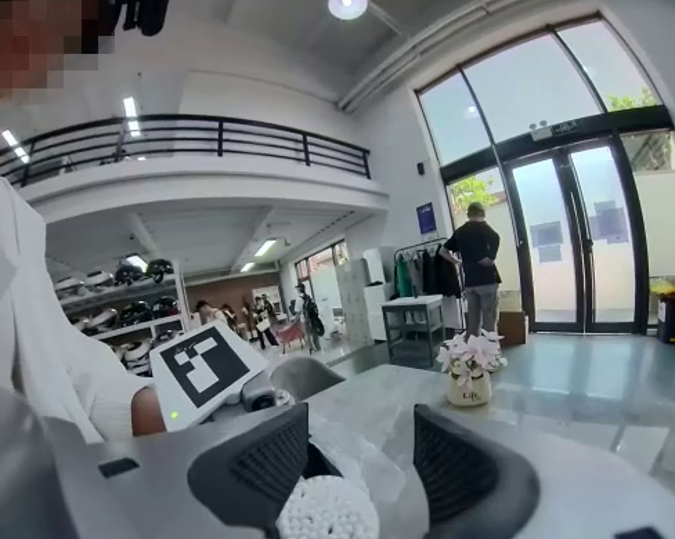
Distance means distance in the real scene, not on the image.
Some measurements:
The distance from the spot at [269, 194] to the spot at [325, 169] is 3.2 feet.
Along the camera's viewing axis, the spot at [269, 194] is 8.4 feet out.
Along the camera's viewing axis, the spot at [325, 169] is 10.0 feet out.
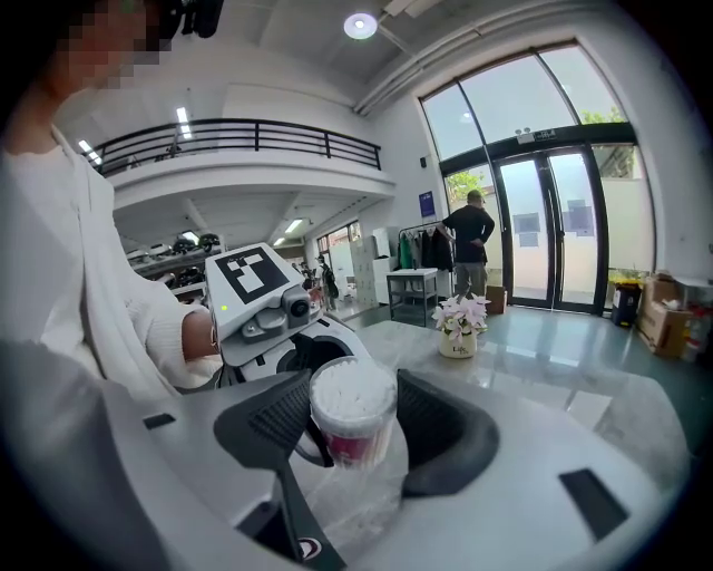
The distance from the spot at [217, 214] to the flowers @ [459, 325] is 13.6 feet.
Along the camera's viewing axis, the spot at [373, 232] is 11.8 feet out.
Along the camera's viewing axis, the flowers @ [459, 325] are 1.4 feet out.
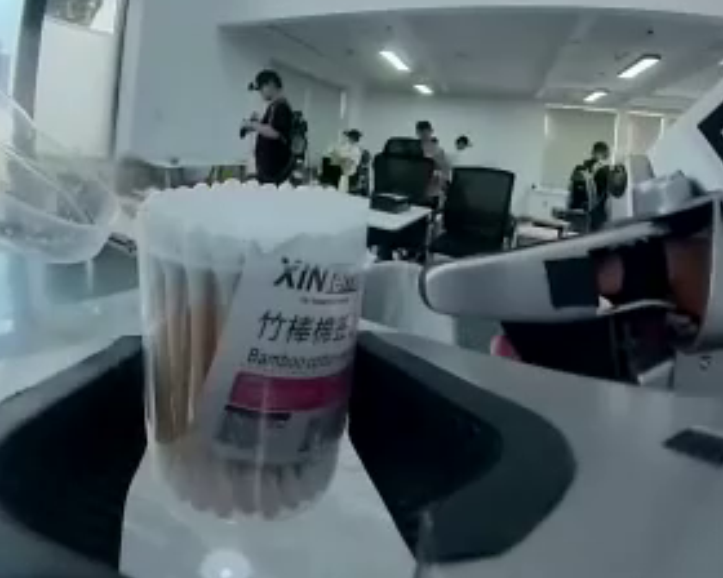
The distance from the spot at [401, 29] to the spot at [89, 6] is 12.0 feet.
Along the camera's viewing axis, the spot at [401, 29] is 13.8 feet out.
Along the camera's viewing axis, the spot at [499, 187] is 9.7 feet out.
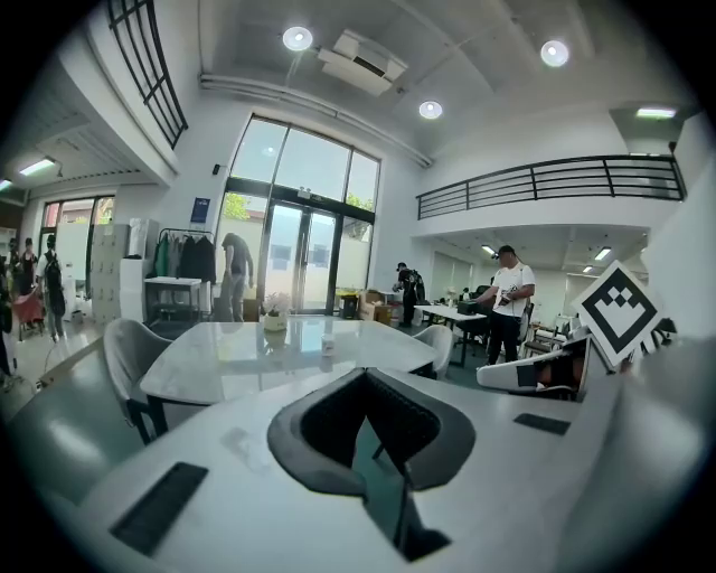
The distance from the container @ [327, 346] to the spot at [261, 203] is 11.6 feet.
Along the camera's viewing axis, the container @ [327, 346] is 2.0 feet out.
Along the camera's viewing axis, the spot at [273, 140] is 9.0 feet out.
